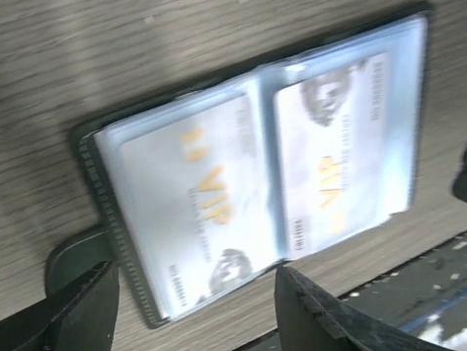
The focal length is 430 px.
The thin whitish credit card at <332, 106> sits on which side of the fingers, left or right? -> Right.
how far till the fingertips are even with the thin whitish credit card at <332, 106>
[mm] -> Approx. 66 mm.
